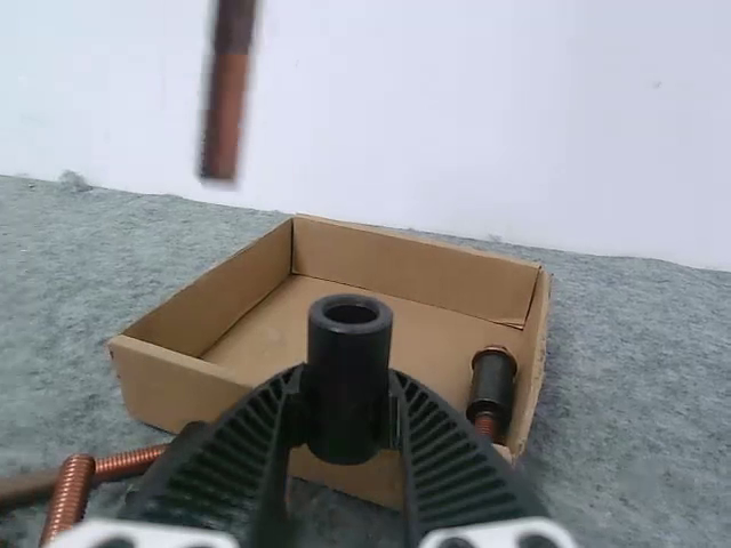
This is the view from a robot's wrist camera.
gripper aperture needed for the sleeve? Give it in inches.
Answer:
0.7 in
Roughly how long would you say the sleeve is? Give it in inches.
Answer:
1.5 in
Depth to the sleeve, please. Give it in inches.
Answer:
4.2 in
